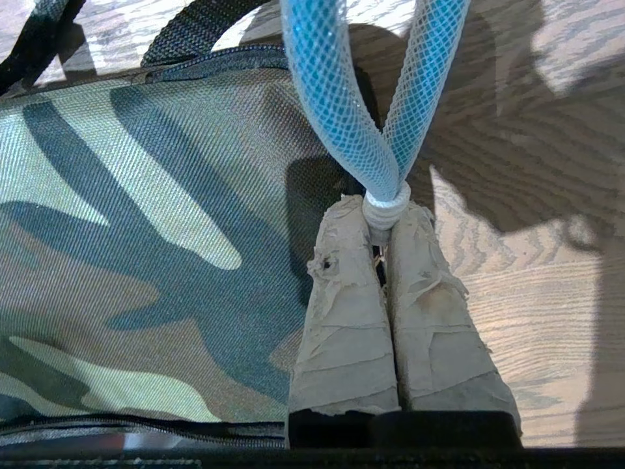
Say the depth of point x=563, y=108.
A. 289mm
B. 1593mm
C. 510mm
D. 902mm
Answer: A
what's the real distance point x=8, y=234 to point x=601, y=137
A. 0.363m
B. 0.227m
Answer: A
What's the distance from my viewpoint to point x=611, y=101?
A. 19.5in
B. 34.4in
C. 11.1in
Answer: C
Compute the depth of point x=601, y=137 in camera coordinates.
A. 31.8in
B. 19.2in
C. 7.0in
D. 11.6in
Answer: D
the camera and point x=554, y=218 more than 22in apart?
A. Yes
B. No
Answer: B
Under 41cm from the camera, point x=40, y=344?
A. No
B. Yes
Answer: B
